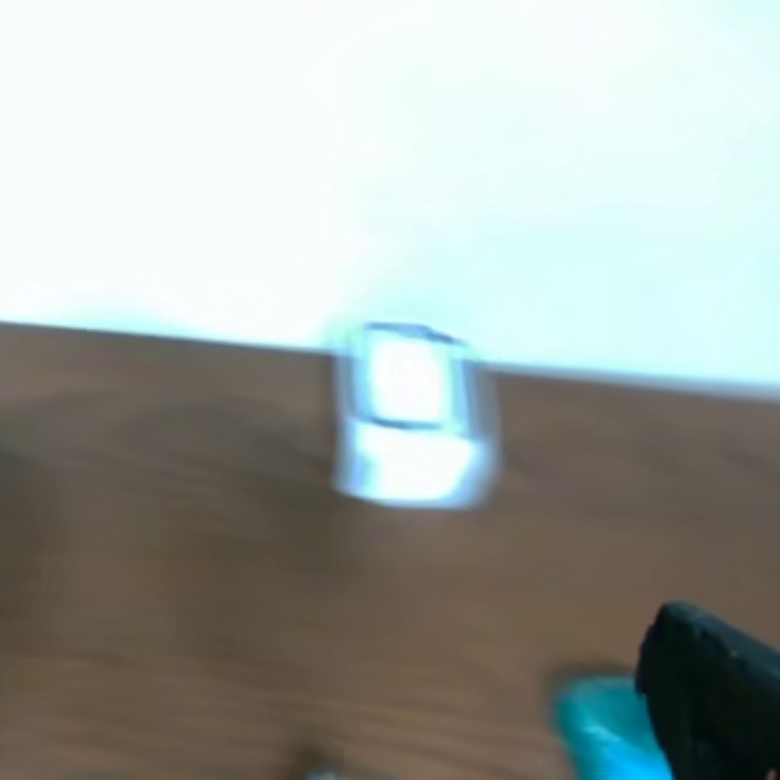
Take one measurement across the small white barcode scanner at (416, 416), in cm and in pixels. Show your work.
True span ≈ 13.8 cm
Edges: (415, 505), (418, 325)
Span in the image = √((418 - 415)² + (505 - 325)²) = 180 px
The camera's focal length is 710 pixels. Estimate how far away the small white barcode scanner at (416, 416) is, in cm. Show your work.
Depth = focal length × true span / span in the image = 710 × 13.8 / 180 = 54.4 cm
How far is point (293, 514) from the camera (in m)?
0.522
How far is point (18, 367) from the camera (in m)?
0.566
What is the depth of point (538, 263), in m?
0.571
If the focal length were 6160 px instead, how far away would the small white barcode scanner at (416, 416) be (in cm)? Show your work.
Depth = focal length × true span / span in the image = 6160 × 13.8 / 180 = 472.3 cm
